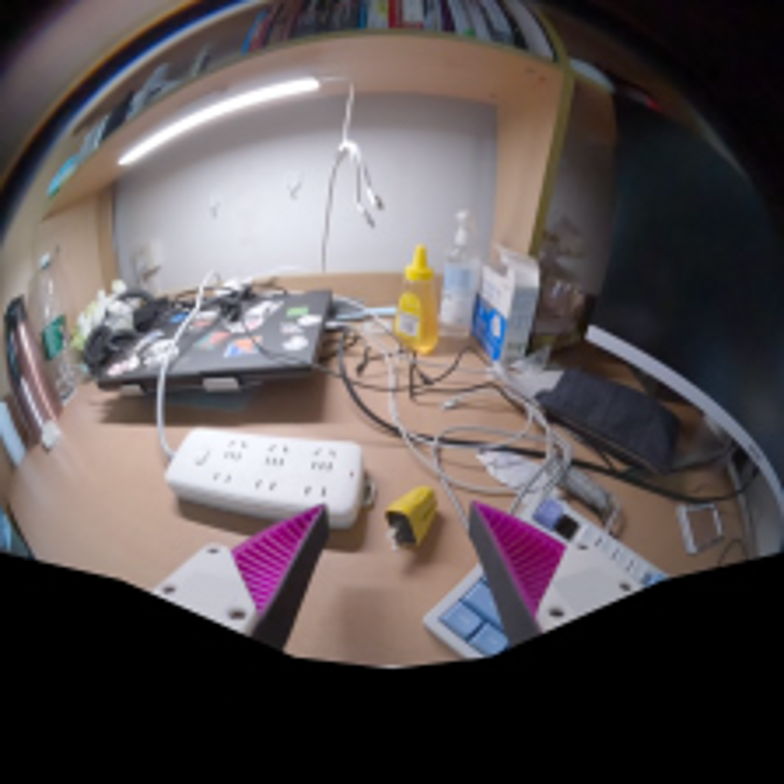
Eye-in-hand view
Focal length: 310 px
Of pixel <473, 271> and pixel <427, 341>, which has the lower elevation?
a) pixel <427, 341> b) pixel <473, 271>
a
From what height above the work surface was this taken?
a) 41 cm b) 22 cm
b
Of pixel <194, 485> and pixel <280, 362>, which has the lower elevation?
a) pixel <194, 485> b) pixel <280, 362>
a
